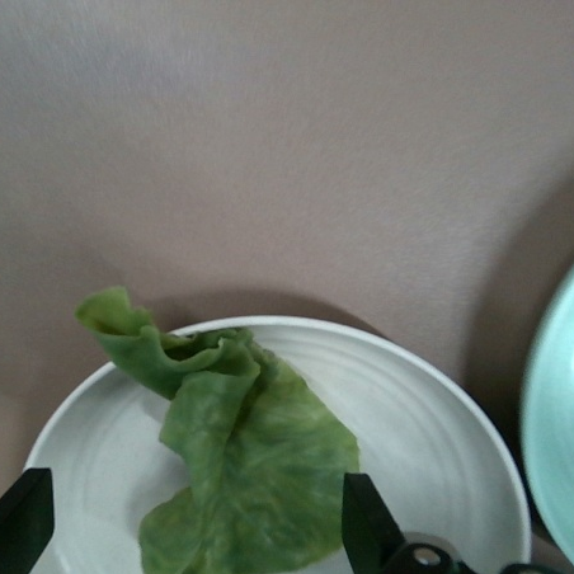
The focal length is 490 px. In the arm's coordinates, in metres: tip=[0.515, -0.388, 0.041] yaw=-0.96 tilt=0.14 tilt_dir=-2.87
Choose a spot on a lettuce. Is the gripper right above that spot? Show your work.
Lettuce: pixel (267, 453)
Where the gripper would land: (203, 472)
Offset right in the picture ≈ 0.023 m
Offset up in the picture ≈ 0.002 m
Picture right, in the arm's axes = (cos(yaw), sin(yaw)) = (cos(-0.96), sin(-0.96)) = (0.574, -0.819)
Picture up, in the arm's axes = (-sin(yaw), cos(yaw)) = (0.819, 0.574)
Move = offset right × picture right + offset up × picture up = 0.023 × (0.574, -0.819) + 0.002 × (0.819, 0.574) = (0.015, -0.018) m
Target = tip + move = (0.515, -0.388) + (0.015, -0.018) = (0.530, -0.406) m
Length of the move = √(0.015² + (-0.018)²) = 0.023 m
Lined up (within 0.02 m)? 0.023 ≥ 0.02, so no
